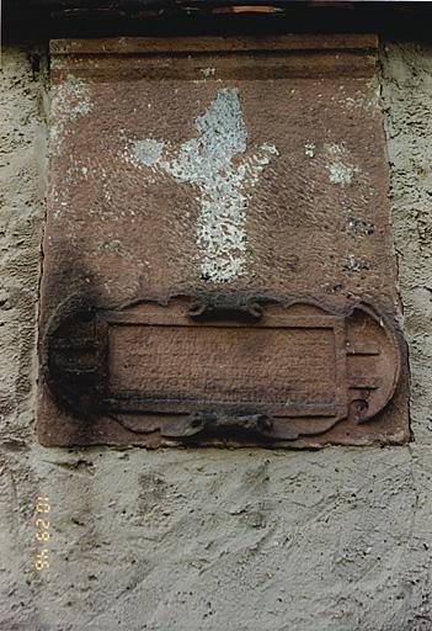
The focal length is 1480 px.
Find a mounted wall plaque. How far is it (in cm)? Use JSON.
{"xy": [219, 245], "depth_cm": 333.9}
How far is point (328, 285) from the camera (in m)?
3.313
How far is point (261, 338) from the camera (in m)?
3.274
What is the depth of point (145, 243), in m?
3.337
